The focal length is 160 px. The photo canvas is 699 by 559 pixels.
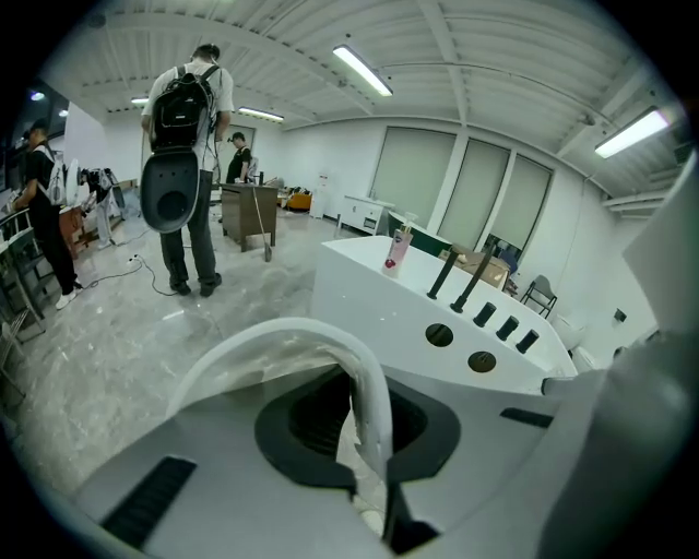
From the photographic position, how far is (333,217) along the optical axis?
444.4cm

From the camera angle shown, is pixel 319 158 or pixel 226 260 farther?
pixel 319 158

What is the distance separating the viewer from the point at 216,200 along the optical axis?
4087mm

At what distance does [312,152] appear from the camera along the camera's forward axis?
418.9cm

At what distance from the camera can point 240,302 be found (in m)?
1.096

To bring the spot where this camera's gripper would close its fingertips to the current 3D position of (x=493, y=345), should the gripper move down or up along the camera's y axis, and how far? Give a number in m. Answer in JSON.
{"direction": "down", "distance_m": 0.176}

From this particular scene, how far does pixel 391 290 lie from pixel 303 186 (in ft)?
17.805

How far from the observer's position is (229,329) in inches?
34.66

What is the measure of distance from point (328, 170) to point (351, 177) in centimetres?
84.3

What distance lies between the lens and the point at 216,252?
5.351 feet

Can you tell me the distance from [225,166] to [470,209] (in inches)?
265.66

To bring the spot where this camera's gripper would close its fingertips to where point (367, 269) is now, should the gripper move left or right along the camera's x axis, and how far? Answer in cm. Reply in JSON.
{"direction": "right", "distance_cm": 6.8}

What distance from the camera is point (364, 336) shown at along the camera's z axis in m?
0.826

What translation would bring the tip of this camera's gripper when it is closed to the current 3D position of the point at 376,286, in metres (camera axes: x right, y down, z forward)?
(0.105, -0.031, 0.589)

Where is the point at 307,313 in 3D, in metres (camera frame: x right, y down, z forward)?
(-0.308, 0.238, 1.171)

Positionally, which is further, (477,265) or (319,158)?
(319,158)

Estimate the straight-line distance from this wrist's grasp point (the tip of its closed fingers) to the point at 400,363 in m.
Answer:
0.744

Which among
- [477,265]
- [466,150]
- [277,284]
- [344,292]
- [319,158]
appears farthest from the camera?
[319,158]

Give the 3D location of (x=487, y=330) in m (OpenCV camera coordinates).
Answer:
(0.496, 0.177, 0.481)

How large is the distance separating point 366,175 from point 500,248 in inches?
128.59

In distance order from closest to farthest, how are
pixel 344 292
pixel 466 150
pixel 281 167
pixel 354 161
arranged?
pixel 344 292
pixel 466 150
pixel 354 161
pixel 281 167

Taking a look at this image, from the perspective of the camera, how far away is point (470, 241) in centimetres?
274.8

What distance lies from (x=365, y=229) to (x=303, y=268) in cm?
209.3

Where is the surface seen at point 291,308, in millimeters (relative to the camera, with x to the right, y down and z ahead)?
(-436, 202, 1179)

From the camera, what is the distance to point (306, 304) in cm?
125.9

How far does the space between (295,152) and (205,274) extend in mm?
5625
